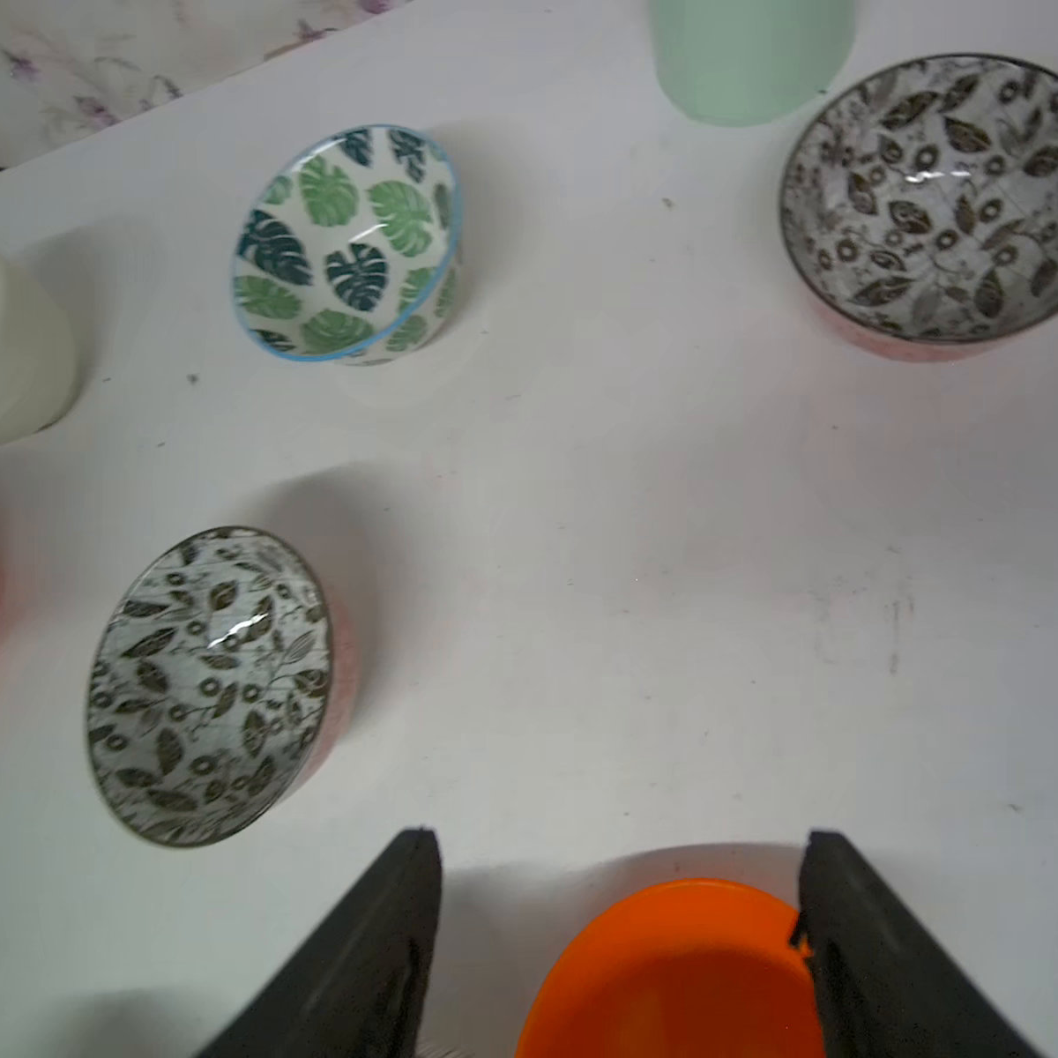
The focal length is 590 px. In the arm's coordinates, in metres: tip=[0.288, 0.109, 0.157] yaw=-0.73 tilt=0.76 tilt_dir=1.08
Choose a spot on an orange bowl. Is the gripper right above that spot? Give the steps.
Orange bowl: pixel (681, 975)
Going straight down, the gripper lands at: (694, 766)
Error right in the image ≈ -0.006 m
Error up in the image ≈ -0.068 m
Image right, in the arm's axes = (cos(yaw), sin(yaw)) = (cos(-0.73), sin(-0.73)) = (0.745, -0.667)
Image up, in the arm's axes = (-sin(yaw), cos(yaw)) = (0.667, 0.745)
Move = error right × image right + error up × image up = -0.006 × (0.745, -0.667) + (-0.068) × (0.667, 0.745) = (-0.050, -0.047) m
Target = tip + move = (0.288, 0.109) + (-0.050, -0.047) = (0.238, 0.062) m
Length of the move = √((-0.050)² + (-0.047)²) = 0.069 m
Lined up (within 0.02 m)? 0.069 ≥ 0.02, so no
